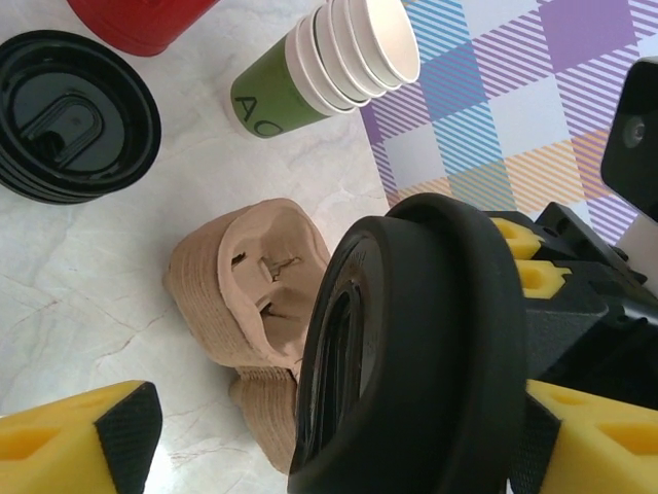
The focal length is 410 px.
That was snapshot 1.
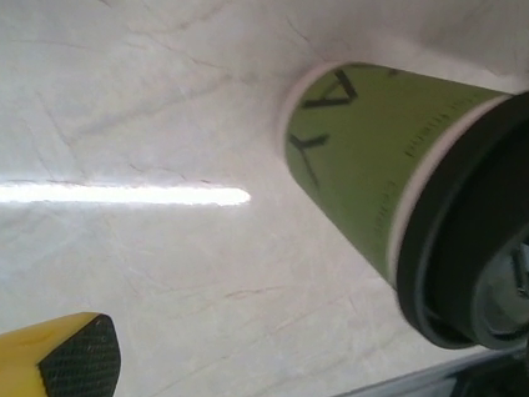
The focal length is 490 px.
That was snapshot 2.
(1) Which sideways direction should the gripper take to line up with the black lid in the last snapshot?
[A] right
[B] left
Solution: [A] right
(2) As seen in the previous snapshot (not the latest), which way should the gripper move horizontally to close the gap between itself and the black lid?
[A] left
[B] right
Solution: [A] left
